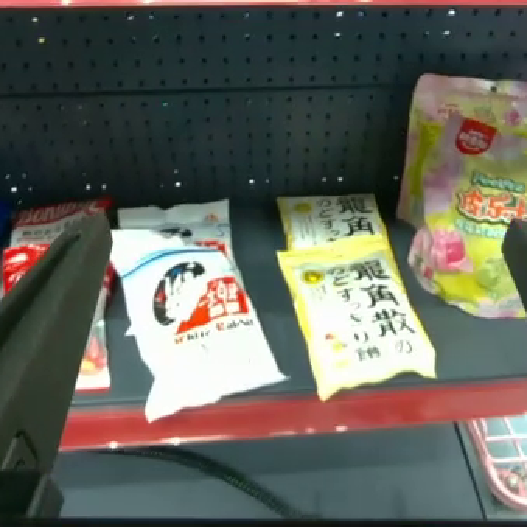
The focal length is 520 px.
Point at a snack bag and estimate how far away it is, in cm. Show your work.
Position in the image: (361, 327)
Endpoints: (302, 330), (407, 300)
Size in the image = √((407 − 302)² + (330 − 300)²) = 109 px
Actual size ≈ 11.7 cm
Distance = focal length × actual size / size in the image = 520 × 11.7 / 109 = 55.8 cm
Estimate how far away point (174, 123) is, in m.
0.591
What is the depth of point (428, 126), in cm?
56.4
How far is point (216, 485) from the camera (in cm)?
78.7
